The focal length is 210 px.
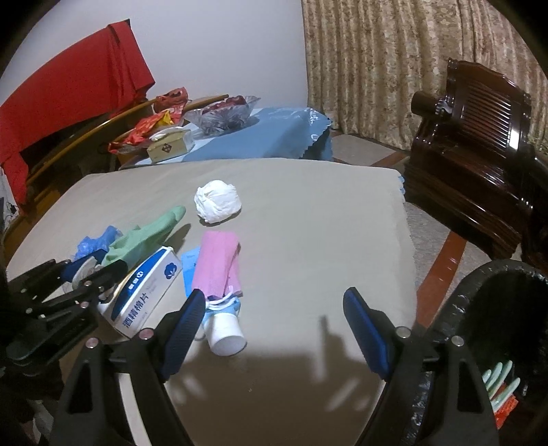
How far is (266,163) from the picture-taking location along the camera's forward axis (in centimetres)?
37.1

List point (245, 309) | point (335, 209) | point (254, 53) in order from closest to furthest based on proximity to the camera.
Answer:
point (245, 309) → point (335, 209) → point (254, 53)

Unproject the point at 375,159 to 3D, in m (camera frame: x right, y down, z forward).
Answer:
(0.799, -0.590, 1.456)

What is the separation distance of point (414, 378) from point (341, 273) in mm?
150

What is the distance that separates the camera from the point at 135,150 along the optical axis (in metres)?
0.520

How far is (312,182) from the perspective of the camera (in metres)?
0.308

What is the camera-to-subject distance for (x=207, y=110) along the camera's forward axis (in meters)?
0.594

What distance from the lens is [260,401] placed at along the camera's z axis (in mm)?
115

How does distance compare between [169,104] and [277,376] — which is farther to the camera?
[169,104]

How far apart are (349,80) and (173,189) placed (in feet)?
6.806

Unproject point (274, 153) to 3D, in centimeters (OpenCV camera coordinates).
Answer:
(0.1, -18.6, 46.3)

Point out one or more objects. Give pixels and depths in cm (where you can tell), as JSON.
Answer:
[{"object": "black trash bin", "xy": [497, 309]}, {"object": "crumpled white ball", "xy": [218, 202], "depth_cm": 24.8}, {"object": "dark wooden chair", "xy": [480, 137]}, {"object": "white tube", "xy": [226, 335], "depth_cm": 13.2}, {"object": "pink mask", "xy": [216, 264], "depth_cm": 18.2}]

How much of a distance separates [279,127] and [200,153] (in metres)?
0.253

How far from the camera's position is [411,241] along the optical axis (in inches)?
8.74

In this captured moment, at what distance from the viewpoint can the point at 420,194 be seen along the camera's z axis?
3.050 feet

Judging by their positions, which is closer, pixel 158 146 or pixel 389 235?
pixel 389 235

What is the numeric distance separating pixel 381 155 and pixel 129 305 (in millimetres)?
1811

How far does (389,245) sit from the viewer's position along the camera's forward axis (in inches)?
8.08
